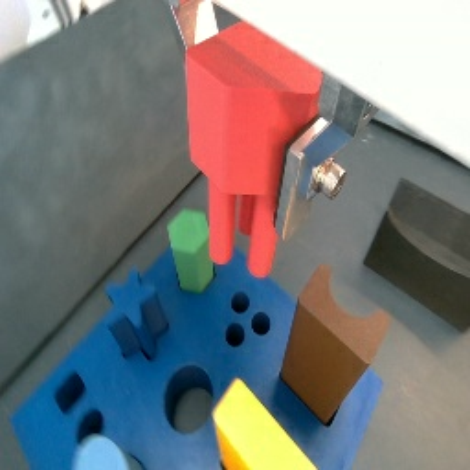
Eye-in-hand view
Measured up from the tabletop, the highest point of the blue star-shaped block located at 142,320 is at 99mm.
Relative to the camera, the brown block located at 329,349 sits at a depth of 176mm.
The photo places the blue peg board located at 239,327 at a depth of 281mm.
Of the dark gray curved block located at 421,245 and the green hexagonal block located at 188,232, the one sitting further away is the dark gray curved block.
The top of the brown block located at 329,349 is 150mm above the tabletop.
